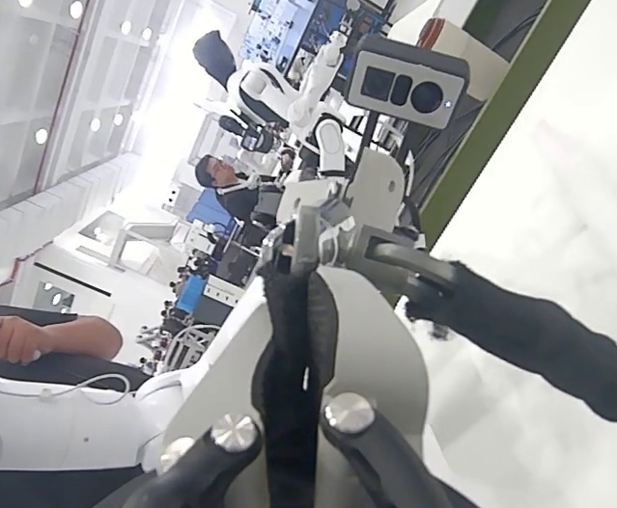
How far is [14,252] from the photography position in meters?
5.56

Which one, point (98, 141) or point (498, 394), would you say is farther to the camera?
point (98, 141)

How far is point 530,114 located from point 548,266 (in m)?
0.23

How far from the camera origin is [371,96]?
286mm

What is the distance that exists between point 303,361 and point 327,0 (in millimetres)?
5372

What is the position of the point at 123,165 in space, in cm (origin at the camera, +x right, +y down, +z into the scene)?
(-249.6, -117.8, 629.5)

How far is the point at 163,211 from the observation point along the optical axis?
249.45 inches

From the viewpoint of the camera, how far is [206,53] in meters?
2.45

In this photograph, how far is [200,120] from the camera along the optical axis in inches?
252.20

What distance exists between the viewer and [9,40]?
4.76 metres

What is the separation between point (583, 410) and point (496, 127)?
0.49 m

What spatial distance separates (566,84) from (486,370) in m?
0.32

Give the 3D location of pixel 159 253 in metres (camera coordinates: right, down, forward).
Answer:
(-1.898, 0.003, 5.879)

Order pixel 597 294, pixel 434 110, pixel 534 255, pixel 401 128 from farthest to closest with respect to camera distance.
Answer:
pixel 534 255 > pixel 597 294 > pixel 401 128 > pixel 434 110

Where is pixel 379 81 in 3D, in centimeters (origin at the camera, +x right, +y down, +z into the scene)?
(4.1, -9.8, 28.3)

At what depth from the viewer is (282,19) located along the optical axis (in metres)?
4.89

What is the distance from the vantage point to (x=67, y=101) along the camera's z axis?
235.23 inches

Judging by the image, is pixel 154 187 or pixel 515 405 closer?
pixel 515 405

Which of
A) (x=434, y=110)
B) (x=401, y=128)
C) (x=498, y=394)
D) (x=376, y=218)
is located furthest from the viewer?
(x=498, y=394)

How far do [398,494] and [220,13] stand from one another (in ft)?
22.93

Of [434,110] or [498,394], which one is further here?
[498,394]

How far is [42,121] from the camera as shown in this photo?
229.85 inches

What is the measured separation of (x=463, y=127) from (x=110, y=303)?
561.8 centimetres
